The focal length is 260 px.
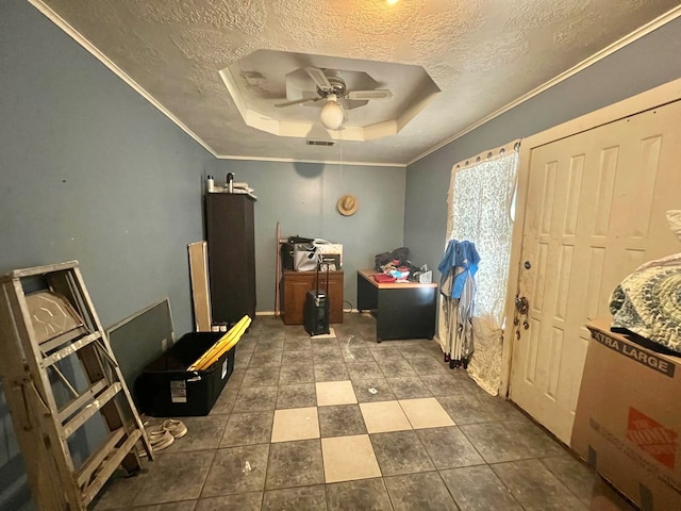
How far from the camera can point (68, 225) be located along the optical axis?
1320mm

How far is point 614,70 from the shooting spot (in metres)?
1.40

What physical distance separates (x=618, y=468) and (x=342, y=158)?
12.8ft

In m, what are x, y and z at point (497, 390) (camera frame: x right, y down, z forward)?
(1.32, 1.13, 2.20)

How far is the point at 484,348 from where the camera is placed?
2.38m

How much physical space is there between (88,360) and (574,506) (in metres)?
2.56

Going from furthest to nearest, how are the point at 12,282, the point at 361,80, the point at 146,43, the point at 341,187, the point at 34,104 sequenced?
the point at 341,187, the point at 361,80, the point at 146,43, the point at 34,104, the point at 12,282

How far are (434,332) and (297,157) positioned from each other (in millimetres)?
3112

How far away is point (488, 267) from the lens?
238 centimetres

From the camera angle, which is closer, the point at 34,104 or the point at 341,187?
the point at 34,104

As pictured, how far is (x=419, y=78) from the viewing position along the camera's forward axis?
2023 millimetres

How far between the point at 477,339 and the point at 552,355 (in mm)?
733

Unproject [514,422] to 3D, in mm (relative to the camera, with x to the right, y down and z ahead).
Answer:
(1267, 1213, 1900)

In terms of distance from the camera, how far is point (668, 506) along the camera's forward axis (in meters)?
0.72

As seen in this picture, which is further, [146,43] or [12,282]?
[146,43]

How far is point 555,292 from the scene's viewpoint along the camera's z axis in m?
1.74

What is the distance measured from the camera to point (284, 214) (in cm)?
411

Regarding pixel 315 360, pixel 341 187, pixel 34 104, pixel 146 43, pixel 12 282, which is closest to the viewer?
pixel 12 282

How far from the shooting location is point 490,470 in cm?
152

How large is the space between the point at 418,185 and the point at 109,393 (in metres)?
3.86

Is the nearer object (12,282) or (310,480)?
(12,282)

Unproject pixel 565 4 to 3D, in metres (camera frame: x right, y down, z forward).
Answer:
(0.99, -1.11, 1.15)

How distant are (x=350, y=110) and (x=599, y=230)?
2247 mm
